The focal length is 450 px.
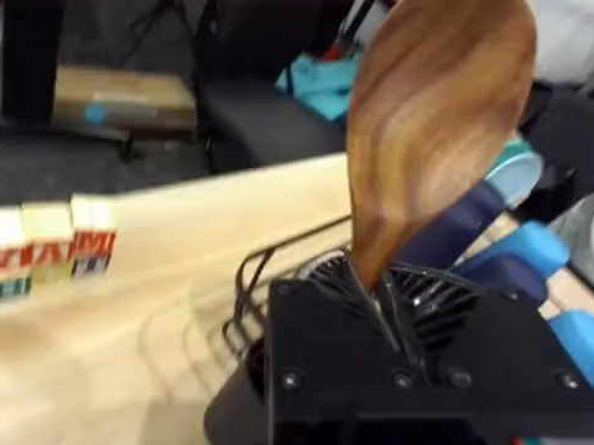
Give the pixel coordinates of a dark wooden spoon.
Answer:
[436,124]

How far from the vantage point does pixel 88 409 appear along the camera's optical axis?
28.5 cm

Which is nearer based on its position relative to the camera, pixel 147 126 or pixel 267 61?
pixel 267 61

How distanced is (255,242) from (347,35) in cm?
282.2

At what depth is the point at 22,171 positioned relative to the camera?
1.386 meters

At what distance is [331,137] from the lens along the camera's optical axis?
59.70 inches

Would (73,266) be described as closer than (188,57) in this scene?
Yes

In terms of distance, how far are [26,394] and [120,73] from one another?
5.729 feet

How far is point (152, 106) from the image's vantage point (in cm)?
172.7

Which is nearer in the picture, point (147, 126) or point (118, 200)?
point (118, 200)

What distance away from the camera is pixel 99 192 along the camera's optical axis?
1470mm

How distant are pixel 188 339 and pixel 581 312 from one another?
0.336m

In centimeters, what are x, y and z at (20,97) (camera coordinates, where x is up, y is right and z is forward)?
(38.9, -85.4, 133.1)

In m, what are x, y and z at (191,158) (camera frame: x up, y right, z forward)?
(0.256, -0.425, 1.780)

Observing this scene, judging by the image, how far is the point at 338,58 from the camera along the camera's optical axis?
245.9 centimetres

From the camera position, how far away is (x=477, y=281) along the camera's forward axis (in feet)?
1.358

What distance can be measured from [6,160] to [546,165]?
165.5 cm

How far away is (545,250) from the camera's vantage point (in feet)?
1.506
